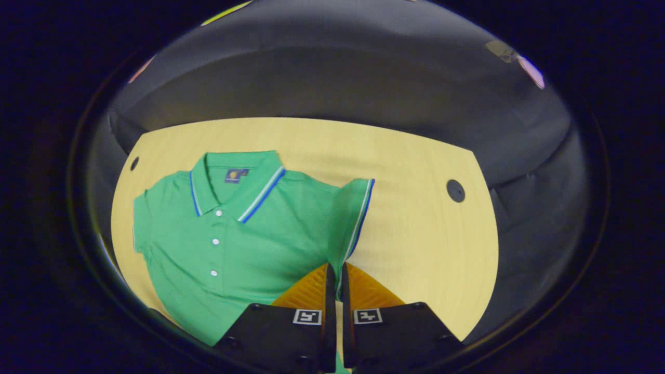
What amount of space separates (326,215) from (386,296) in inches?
5.65

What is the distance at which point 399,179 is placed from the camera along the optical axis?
0.265 metres

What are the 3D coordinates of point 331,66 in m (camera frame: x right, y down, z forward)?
(-0.003, -0.217, 0.186)

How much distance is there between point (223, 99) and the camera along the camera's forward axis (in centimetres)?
23.4

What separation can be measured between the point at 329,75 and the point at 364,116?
12.3 centimetres

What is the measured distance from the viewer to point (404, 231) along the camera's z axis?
0.729 ft

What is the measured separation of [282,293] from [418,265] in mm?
189

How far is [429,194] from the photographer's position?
259 millimetres

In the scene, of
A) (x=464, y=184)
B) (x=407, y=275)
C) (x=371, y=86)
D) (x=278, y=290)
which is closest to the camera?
(x=278, y=290)

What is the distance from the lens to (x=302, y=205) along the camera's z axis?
0.217m

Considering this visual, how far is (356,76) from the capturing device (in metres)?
0.205

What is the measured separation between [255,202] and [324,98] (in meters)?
0.231

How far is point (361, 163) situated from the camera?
0.271 meters

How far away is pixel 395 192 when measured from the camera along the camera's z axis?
25.2 cm

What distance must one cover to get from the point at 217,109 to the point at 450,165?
0.537m

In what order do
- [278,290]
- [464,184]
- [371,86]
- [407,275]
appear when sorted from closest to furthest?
1. [278,290]
2. [407,275]
3. [371,86]
4. [464,184]

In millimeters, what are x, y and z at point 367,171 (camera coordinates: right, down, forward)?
(54, -36, 264)

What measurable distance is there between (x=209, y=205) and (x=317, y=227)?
6.57 inches

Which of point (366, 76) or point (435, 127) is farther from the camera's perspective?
point (435, 127)

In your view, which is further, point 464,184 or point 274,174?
point 464,184

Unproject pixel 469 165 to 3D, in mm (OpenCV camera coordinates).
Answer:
(348, -75, 316)

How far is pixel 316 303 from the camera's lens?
7.7 cm

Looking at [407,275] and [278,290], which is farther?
[407,275]
